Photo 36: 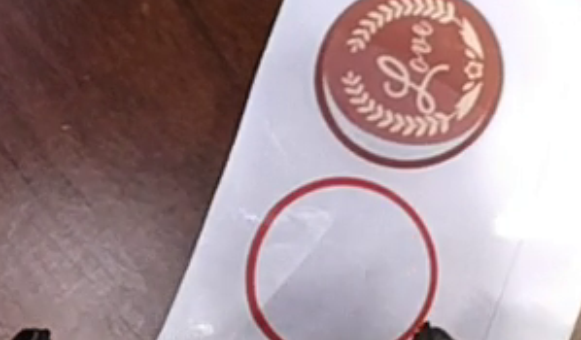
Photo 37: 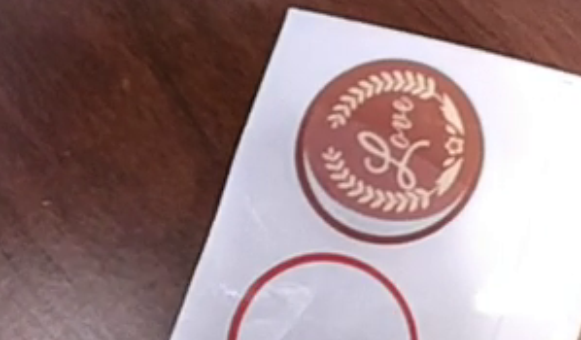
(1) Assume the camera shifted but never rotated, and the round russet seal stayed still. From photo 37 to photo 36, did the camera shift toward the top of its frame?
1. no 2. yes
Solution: 1
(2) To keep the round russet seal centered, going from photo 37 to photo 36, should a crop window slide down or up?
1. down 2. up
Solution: 2
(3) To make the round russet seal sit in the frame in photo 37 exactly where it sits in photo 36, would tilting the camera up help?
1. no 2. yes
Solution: 1
